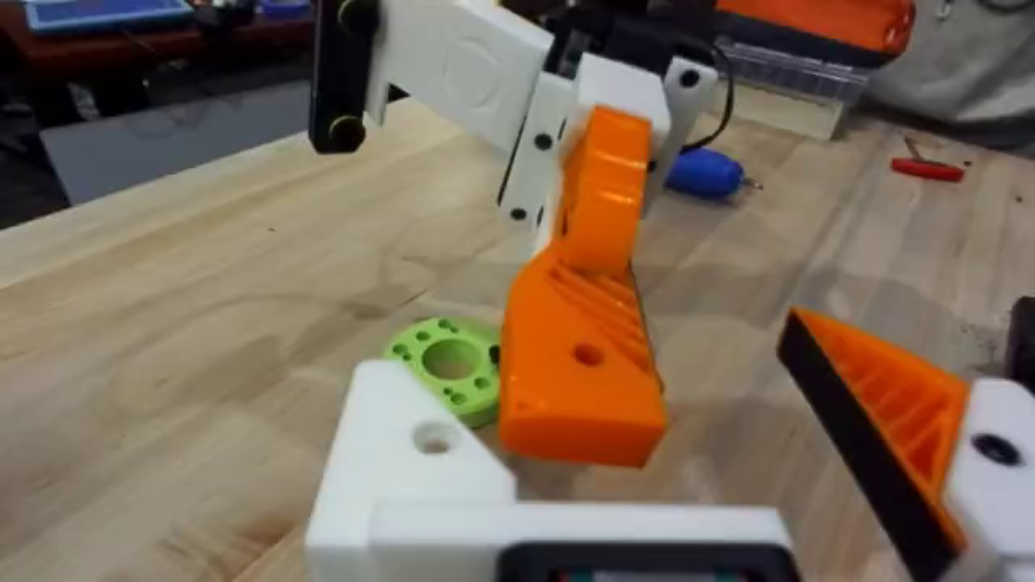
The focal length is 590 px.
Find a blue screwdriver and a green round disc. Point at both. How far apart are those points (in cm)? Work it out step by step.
Blue screwdriver: at (705, 175), depth ≈ 59.5 cm
Green round disc: at (443, 346), depth ≈ 39.5 cm
Offset in the image plane ≈ 28.8 cm
Depth offset = 59.5 − 39.5 = 20.0 cm
Distance = √(offset in the image plane² + depth offset²) = √(28.8² + 20.0²) = 35.1 cm
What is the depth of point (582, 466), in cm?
34.4
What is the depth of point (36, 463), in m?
0.323
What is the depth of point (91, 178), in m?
1.348
